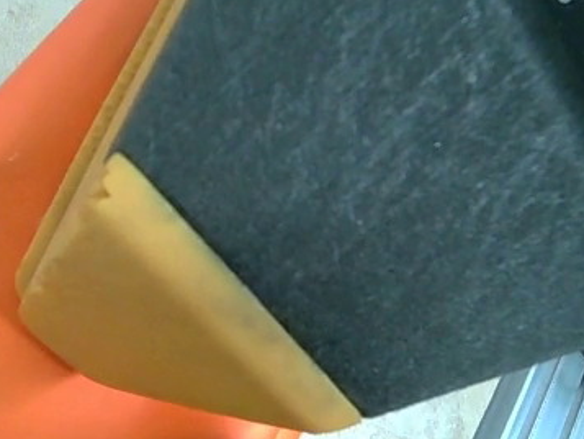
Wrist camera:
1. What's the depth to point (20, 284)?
Roughly 7.8 cm
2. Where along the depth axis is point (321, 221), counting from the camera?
Roughly 5.2 cm
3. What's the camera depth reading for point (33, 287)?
Roughly 6.6 cm
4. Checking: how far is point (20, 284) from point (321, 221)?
Roughly 4.5 cm
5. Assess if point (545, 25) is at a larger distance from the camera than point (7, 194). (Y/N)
N
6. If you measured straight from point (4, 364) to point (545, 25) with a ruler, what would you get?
Roughly 6.9 cm
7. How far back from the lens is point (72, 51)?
Roughly 9.5 cm
